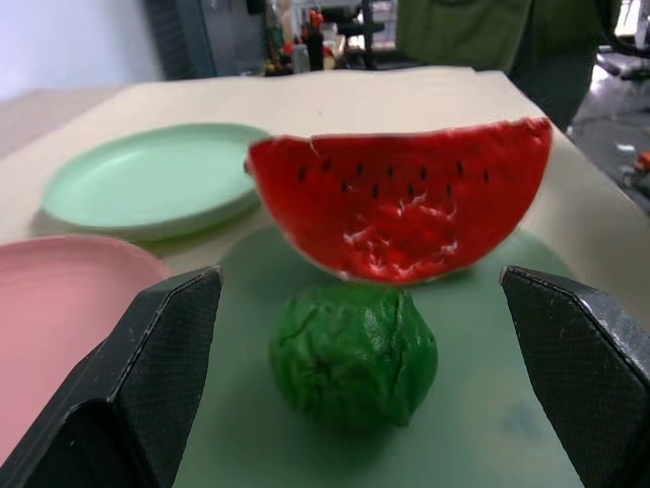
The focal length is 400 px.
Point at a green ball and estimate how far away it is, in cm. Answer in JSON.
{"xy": [355, 353], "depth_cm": 12.8}
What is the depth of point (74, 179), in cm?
35.1
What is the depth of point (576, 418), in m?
0.072
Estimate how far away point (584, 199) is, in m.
0.287
